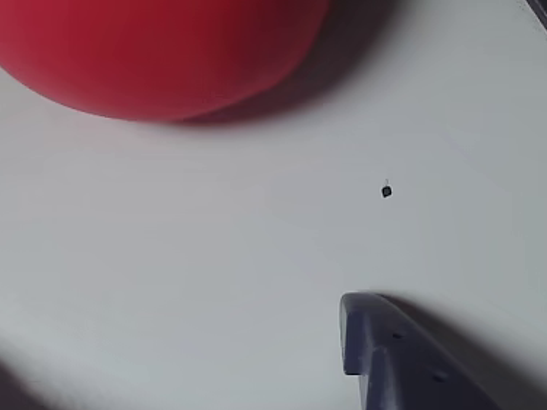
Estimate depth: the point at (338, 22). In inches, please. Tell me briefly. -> About 5.6 inches from the camera.
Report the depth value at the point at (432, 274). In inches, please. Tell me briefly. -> Looks like 5.0 inches.
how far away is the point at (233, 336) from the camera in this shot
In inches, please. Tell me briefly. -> 4.8 inches from the camera.
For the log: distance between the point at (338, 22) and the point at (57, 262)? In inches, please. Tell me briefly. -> Around 2.6 inches, point to point.
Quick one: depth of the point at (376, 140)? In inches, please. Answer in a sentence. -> It's roughly 5.3 inches from the lens.
